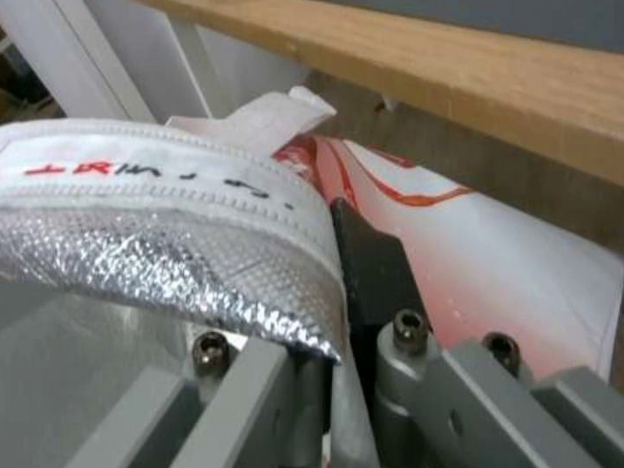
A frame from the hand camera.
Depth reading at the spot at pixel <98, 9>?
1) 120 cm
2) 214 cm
1)
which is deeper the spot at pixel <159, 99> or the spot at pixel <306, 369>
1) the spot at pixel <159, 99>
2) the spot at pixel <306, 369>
1)
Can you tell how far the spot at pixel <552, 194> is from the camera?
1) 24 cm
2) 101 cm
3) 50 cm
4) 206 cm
2)
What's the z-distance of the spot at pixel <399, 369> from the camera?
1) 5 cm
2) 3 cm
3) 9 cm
3)
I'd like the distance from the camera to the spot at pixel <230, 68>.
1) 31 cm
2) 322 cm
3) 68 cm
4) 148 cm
4)
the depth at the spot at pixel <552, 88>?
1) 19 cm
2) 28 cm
1)
